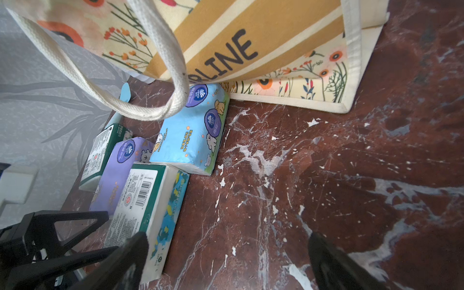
(1) From the tips of the fingers, how far is it to the bag handle at column 140, row 114?
Solution: Roughly 6.0 in.
